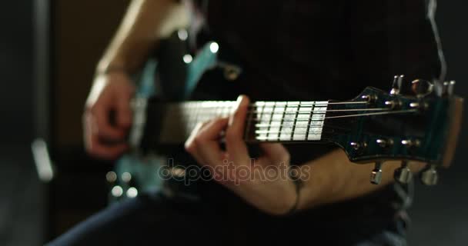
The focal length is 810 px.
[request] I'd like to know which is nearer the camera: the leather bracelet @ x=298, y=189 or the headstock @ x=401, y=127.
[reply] Between the leather bracelet @ x=298, y=189 and the headstock @ x=401, y=127, the one that comes first in depth is the headstock.
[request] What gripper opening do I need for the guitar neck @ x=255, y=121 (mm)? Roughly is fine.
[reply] The true width of the guitar neck @ x=255, y=121 is 48 mm.
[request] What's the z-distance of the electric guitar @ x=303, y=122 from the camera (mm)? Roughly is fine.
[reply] The camera's distance to the electric guitar @ x=303, y=122 comes out to 971 mm.
